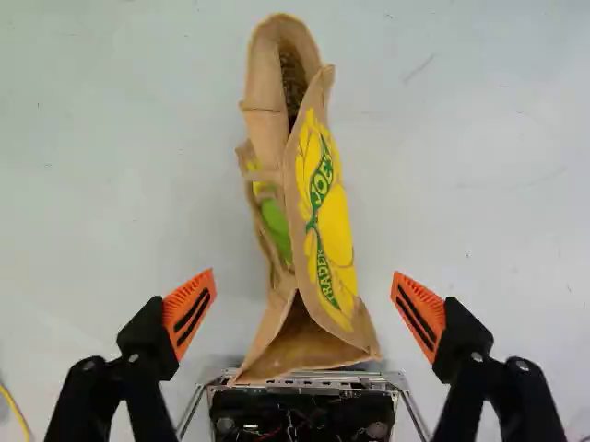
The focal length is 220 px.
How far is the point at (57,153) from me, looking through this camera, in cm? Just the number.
52.6
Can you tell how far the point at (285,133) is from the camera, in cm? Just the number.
26.7
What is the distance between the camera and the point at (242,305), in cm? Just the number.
62.3
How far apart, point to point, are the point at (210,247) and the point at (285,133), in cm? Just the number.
42.0
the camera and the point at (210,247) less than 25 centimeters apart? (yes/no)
No.
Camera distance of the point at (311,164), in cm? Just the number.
31.4
